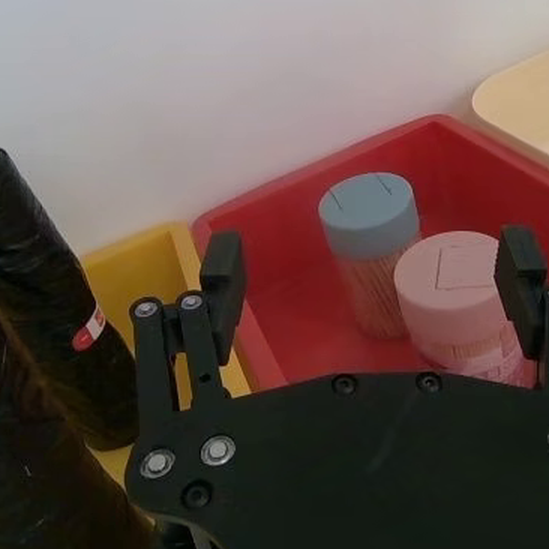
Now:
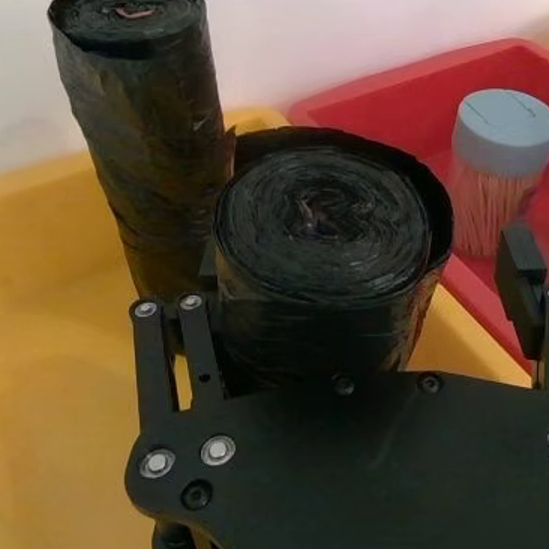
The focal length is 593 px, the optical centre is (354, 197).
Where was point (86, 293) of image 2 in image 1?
hidden
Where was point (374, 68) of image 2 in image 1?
[282, 171]
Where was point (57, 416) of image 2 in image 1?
out of view
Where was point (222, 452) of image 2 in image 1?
on the gripper
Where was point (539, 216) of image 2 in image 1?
hidden
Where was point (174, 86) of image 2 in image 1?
out of view
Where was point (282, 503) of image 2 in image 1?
on the gripper
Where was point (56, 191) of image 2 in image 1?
out of view
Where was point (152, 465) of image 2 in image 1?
on the gripper
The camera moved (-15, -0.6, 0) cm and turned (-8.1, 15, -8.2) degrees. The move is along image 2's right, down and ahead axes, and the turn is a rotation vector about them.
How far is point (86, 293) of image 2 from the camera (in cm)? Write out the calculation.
Match in image 1: hidden, so can't triangulate
Estimated depth ≈ 30.0 cm
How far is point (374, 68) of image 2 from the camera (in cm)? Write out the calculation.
Match in image 1: (282, 171)
Lens distortion: small
Without the rotation = (282, 171) rotated by (8.1, -15, 8.2) degrees = (124, 58)
Parallax in x = 124 − 374 = -250 px
Pixels from centre = 124 − 354 = -230 px
Depth = (focal length × move right − pixels from centre × move ahead) / parallax = (593 × (-15) − (-230) × 0) / (-250) = (-8895 − 0) / (-250) = -8895 / (-250) = 35.6 cm
